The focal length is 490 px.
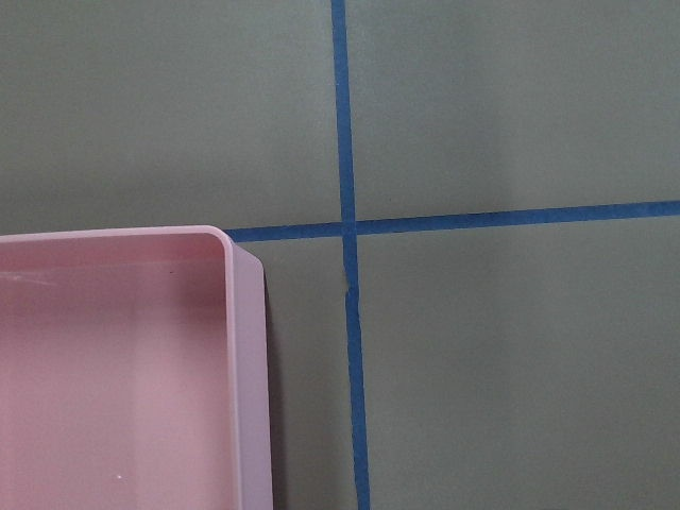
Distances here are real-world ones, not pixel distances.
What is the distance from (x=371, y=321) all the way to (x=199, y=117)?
0.20 metres

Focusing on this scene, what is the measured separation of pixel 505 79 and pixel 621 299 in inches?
6.91

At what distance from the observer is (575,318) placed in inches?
13.46

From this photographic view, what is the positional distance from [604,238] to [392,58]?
199 millimetres

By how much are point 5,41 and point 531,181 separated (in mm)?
421

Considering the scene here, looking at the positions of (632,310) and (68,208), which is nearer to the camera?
(632,310)

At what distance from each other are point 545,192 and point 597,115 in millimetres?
67

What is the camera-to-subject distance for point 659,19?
34.9cm

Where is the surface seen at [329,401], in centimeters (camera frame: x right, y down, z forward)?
(-0.8, 10.6, 35.1)

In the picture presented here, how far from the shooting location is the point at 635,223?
342mm

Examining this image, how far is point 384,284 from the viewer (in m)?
0.35

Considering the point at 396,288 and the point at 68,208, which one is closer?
the point at 396,288

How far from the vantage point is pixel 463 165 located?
0.35 metres

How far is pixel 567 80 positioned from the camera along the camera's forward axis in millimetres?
352

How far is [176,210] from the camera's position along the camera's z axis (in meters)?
0.37

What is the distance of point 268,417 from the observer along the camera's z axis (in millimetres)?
347

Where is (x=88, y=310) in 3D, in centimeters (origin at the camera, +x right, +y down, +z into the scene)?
(-18.8, 4.3, 36.5)

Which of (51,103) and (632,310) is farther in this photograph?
(51,103)

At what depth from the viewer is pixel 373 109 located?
362 mm

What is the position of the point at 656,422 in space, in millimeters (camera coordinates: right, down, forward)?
(214, 115, 333)

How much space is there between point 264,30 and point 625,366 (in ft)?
1.17
